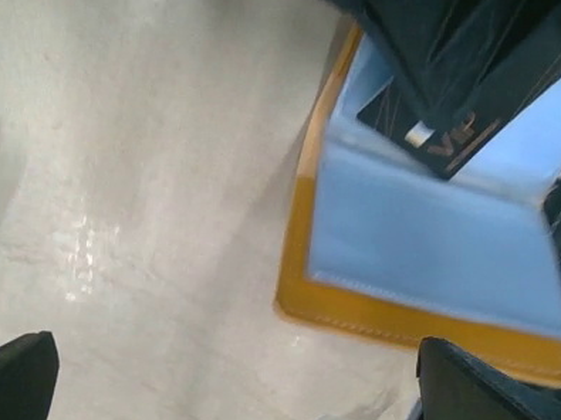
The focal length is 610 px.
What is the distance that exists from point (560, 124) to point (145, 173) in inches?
6.28

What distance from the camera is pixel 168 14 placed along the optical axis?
0.22 meters

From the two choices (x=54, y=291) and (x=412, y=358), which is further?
(x=412, y=358)

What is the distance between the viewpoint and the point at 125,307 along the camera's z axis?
24.5 centimetres

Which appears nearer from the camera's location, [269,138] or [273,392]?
[269,138]

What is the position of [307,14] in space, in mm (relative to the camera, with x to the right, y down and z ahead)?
(10, -70, 224)

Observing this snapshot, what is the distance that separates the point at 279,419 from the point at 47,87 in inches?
6.64

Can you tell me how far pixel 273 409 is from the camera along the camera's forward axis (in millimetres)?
268

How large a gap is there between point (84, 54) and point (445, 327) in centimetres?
15.4

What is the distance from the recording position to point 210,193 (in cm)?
23.7

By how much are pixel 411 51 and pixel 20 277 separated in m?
0.17

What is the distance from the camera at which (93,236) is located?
0.23 m

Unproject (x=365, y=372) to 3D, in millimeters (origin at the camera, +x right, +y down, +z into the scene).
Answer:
(38, 73, 269)

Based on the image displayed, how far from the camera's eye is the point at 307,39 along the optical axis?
227mm

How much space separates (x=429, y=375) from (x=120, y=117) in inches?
5.79

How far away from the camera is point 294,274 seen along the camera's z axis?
0.634ft

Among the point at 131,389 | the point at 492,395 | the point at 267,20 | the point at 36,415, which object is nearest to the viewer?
the point at 492,395

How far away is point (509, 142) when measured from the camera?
238 mm

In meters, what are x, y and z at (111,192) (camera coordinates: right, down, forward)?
(-0.065, -0.007, 0.232)

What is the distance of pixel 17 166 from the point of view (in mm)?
225

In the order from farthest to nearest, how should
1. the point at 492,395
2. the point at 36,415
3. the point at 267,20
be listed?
1. the point at 267,20
2. the point at 36,415
3. the point at 492,395

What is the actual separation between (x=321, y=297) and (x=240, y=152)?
0.07 m

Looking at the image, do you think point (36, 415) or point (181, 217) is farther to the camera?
point (181, 217)
